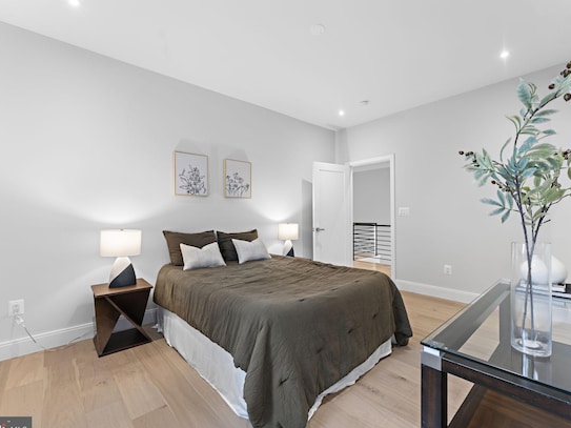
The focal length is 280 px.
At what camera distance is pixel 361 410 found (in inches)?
65.4

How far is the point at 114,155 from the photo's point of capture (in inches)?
114

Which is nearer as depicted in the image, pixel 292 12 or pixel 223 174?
pixel 292 12

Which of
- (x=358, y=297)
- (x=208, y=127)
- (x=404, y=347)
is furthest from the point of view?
(x=208, y=127)

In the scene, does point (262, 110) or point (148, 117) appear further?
point (262, 110)

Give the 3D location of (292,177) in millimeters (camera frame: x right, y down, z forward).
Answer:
(127, -591, 4507)

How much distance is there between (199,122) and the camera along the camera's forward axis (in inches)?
138

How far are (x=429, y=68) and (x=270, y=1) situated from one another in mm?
1885

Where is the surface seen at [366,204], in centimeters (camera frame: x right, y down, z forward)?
(254, -29, 862)

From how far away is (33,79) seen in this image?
252 centimetres

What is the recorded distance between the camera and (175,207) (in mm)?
3307

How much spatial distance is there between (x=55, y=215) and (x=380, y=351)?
10.0ft

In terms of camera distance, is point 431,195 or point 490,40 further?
point 431,195

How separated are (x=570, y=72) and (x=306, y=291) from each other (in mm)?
1711

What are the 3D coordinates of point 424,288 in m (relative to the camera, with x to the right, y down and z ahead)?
(1.98, 1.07, 3.90)

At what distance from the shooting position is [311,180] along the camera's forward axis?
4725mm

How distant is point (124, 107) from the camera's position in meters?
2.98

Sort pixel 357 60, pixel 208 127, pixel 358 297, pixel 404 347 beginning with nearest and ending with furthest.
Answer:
pixel 358 297 → pixel 404 347 → pixel 357 60 → pixel 208 127

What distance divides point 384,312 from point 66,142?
3195 mm

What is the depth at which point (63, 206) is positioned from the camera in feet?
8.63

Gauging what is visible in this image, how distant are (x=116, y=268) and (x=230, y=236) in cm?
130

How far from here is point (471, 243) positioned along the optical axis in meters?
3.45

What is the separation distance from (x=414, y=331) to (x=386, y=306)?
819 mm
